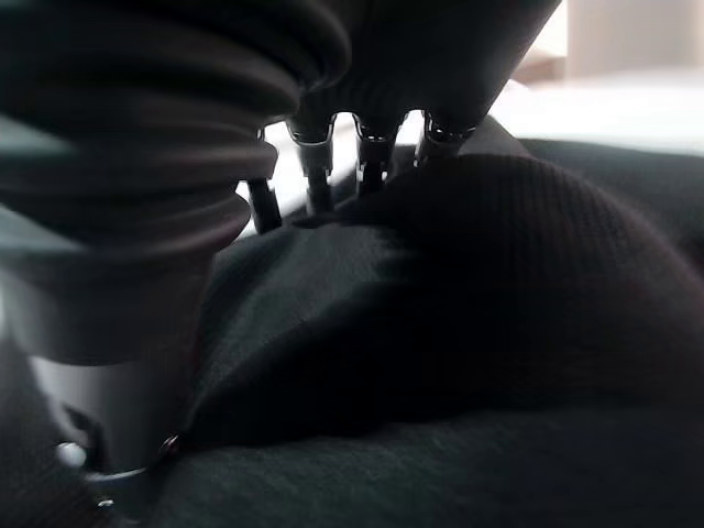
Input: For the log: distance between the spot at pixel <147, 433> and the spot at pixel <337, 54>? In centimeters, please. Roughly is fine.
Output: Best guess: 9 centimeters.
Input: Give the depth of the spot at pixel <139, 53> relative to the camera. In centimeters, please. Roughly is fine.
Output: Depth: 4 centimeters.
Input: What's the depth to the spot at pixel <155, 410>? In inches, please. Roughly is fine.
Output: About 3 inches from the camera.
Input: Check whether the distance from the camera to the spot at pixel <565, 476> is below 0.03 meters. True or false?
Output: False.
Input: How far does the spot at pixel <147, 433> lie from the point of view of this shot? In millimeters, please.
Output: Roughly 77 millimeters from the viewpoint.
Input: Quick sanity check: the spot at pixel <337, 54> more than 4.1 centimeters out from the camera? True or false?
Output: True.
